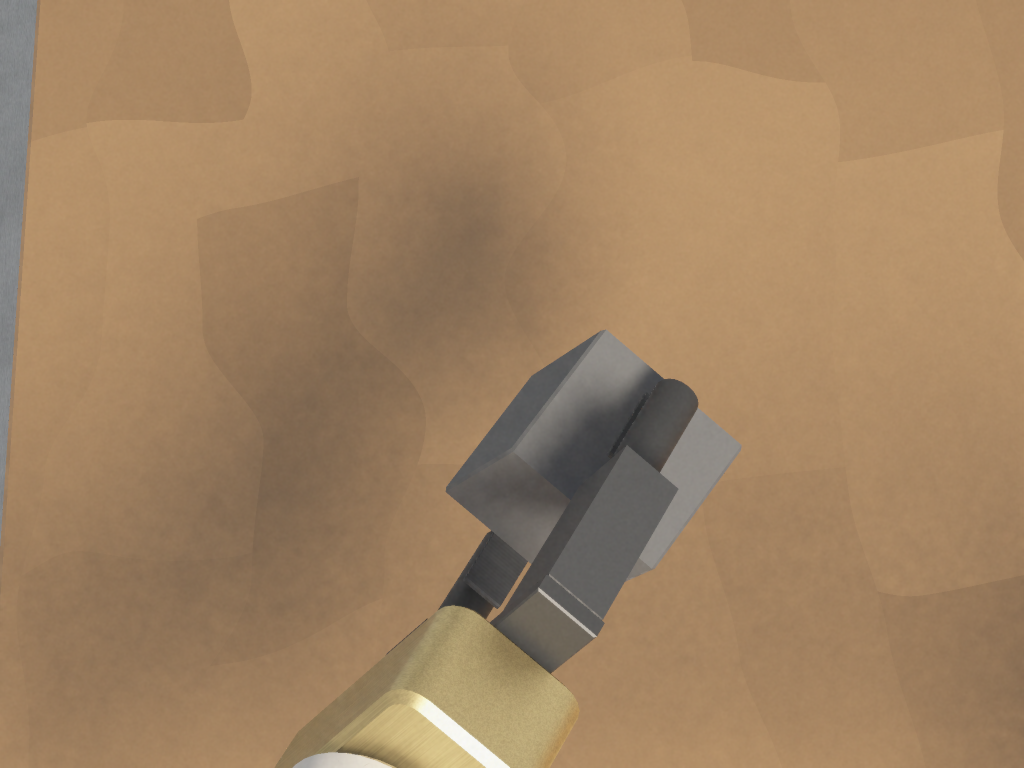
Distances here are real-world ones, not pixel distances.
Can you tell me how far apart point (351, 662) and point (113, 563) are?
0.096m

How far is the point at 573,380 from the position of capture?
868 millimetres

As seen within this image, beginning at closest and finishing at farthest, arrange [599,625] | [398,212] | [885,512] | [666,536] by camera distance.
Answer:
[599,625], [666,536], [885,512], [398,212]

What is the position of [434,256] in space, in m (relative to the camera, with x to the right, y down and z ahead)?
(-0.027, -0.045, 1.156)

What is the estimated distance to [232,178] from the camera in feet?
3.925

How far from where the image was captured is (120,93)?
1.234 metres

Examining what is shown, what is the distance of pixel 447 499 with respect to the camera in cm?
108.8

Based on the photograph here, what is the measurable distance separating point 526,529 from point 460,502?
0.024 metres

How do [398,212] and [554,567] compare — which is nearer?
[554,567]

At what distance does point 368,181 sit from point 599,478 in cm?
38.5

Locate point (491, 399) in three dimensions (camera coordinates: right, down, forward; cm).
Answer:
(-0.7, 0.5, 111.2)

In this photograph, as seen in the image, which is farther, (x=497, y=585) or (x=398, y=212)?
(x=398, y=212)

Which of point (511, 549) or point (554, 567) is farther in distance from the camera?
point (511, 549)

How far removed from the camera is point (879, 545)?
104.8 cm

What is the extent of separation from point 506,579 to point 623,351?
7.7 centimetres

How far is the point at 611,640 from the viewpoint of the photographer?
41.02 inches

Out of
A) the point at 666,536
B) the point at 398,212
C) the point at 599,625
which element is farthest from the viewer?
the point at 398,212

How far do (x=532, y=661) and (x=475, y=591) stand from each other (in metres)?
0.113

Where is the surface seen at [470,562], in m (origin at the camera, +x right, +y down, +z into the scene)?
(-0.012, 0.050, 0.912)

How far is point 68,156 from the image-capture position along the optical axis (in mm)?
1217

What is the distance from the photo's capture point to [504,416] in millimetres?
913

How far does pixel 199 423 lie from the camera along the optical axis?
112.6 cm

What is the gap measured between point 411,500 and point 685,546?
0.312 feet
